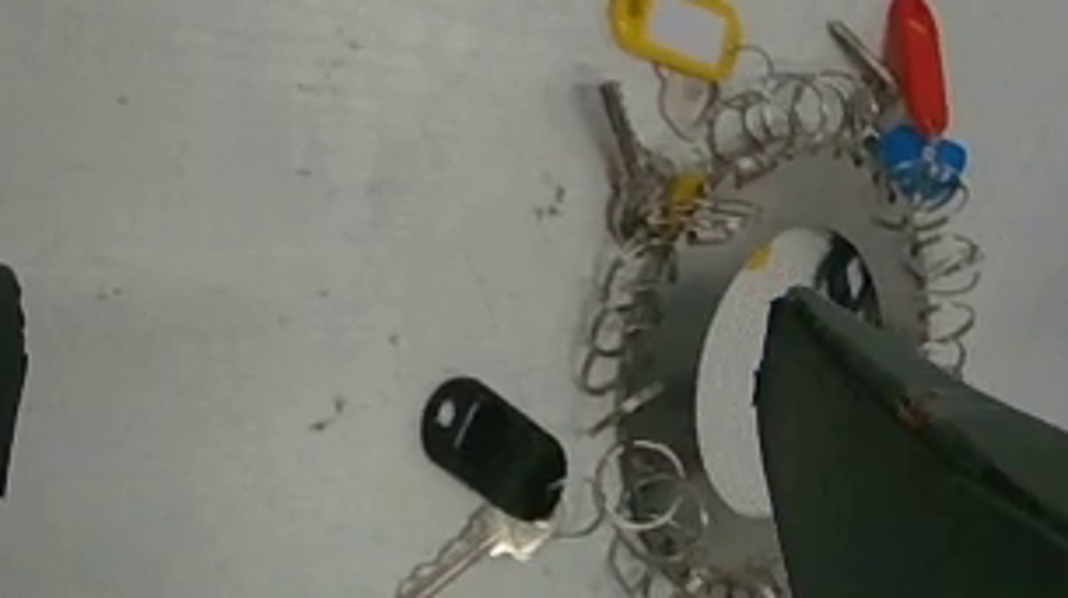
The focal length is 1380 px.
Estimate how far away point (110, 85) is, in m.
0.265
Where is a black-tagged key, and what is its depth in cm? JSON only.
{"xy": [488, 445], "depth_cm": 32.3}
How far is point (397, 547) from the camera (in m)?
0.314
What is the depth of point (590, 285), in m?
0.352
